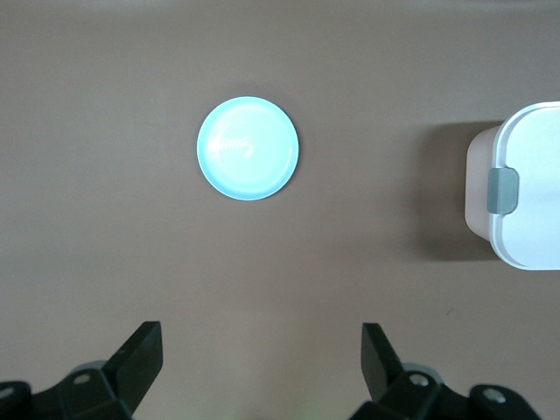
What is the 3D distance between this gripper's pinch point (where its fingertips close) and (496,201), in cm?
44.9

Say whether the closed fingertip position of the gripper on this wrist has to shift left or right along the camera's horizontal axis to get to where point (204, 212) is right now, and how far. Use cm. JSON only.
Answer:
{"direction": "left", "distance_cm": 14.0}

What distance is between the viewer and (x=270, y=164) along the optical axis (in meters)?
0.627

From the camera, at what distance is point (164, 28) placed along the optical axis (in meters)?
0.607

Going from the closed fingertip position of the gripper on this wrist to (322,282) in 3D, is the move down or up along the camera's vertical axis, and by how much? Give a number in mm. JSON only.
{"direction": "down", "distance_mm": 71}

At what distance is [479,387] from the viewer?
0.102 meters

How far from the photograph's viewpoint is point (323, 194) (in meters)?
0.639

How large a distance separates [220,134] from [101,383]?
1.833 ft

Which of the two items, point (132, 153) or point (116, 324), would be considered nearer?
point (132, 153)

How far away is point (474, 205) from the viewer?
574mm

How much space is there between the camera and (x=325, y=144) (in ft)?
2.052

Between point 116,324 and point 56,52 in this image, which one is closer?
point 56,52

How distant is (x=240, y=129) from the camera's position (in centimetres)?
62.0

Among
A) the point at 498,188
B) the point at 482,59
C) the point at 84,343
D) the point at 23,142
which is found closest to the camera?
the point at 498,188

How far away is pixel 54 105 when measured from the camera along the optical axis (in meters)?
0.633

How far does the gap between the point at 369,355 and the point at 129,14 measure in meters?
0.699

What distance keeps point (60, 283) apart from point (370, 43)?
0.757m

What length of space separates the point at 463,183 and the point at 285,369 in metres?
0.504

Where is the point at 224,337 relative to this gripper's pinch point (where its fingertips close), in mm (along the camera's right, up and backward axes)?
(-108, -189, -523)

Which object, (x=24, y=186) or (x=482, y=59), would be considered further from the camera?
(x=24, y=186)

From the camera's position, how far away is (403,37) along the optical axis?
0.594 metres

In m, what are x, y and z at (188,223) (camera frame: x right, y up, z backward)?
(-0.182, -0.019, -0.656)

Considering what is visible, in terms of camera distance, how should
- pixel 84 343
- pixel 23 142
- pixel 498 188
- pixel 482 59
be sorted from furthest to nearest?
pixel 84 343 > pixel 23 142 > pixel 482 59 > pixel 498 188

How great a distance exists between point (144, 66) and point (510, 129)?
607 mm

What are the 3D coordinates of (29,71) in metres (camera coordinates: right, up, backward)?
(-0.471, 0.265, -0.626)

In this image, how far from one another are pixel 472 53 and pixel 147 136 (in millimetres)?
606

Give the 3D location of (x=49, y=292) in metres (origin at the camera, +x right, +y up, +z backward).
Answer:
(-0.477, -0.161, -0.687)
